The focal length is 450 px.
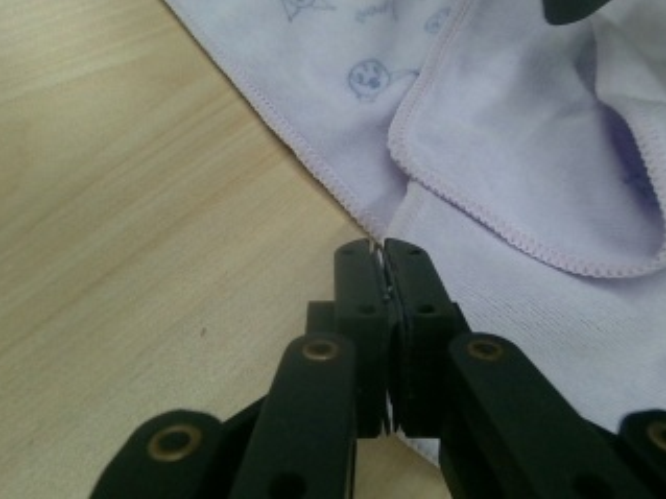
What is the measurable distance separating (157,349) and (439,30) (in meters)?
0.168

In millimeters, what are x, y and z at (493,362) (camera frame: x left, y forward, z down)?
(-24, 67, 17)

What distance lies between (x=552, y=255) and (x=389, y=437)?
0.072 meters

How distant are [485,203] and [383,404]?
8.9 cm

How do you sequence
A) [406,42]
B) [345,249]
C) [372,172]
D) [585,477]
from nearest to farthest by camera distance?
1. [585,477]
2. [345,249]
3. [372,172]
4. [406,42]

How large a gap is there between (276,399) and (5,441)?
92 mm

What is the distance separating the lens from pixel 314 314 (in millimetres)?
88

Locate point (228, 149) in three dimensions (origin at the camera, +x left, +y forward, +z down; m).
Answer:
(0.037, 0.161, -0.036)

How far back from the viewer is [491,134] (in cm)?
16.4

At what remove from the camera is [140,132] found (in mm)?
158

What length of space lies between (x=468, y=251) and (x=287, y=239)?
0.189 ft

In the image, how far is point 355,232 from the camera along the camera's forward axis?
15.4 cm

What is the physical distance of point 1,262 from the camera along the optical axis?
0.129 m

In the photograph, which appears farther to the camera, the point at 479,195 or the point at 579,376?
the point at 479,195

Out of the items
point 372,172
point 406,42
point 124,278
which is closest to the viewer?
point 124,278

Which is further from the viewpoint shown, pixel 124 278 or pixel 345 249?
pixel 124 278

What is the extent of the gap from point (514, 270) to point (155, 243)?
0.109 meters

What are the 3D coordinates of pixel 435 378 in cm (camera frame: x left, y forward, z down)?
(-1.7, 7.7, 2.2)

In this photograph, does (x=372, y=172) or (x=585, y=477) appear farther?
(x=372, y=172)

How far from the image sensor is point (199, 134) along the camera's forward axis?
16.2 centimetres

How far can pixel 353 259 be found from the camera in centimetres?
10.1

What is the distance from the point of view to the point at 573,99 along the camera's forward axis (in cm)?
17.3

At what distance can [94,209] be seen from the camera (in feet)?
0.464
